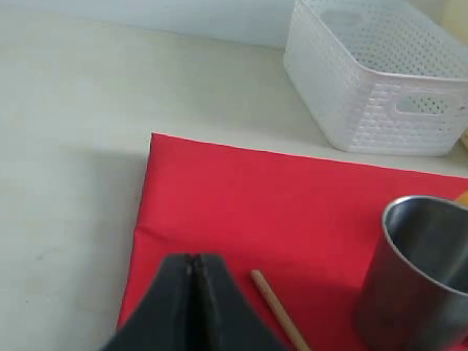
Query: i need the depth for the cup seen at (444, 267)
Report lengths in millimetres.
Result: 321 millimeters
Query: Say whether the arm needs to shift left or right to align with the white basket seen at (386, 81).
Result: right
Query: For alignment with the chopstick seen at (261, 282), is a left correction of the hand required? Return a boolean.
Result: false
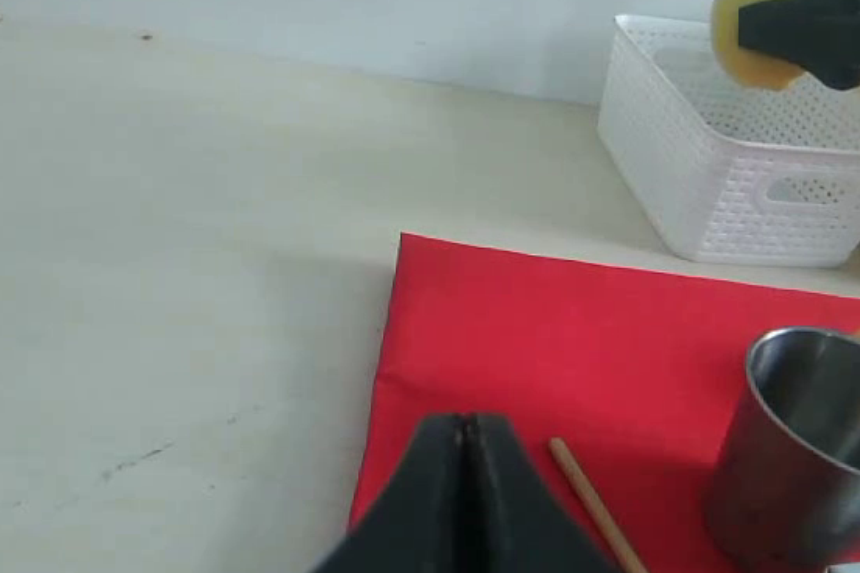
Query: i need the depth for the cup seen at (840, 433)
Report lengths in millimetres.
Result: 319 millimeters
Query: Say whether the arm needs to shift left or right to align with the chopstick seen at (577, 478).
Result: right
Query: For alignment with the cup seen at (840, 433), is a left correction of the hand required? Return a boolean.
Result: false
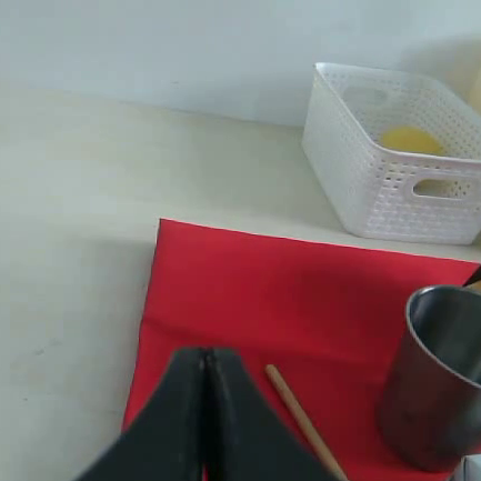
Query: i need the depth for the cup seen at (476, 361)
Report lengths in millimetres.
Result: 319 millimeters
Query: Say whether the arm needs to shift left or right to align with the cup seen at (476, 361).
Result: right
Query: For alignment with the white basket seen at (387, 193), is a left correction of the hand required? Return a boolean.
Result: false
